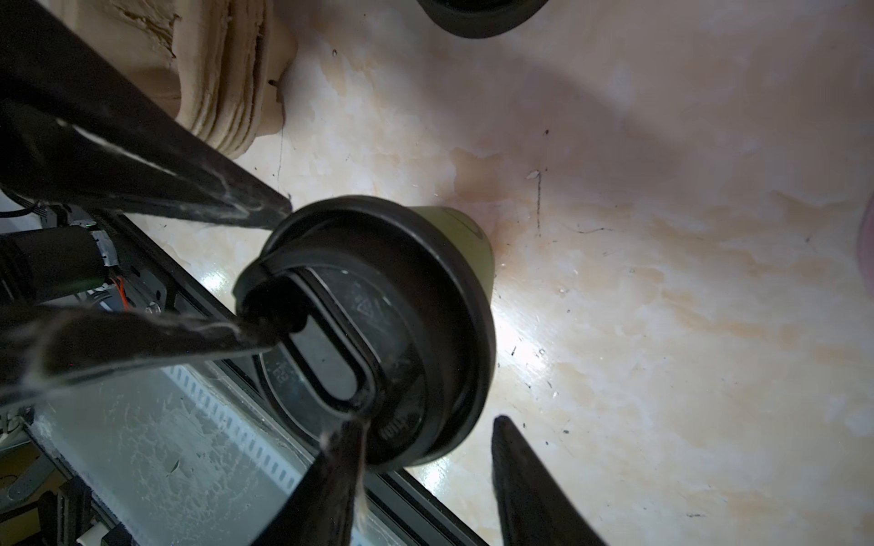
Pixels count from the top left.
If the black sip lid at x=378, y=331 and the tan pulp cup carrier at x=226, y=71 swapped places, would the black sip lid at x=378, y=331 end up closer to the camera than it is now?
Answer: No
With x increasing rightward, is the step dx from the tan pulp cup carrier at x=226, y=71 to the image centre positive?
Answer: Yes
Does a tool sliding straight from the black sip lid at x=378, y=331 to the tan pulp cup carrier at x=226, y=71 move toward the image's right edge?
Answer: No
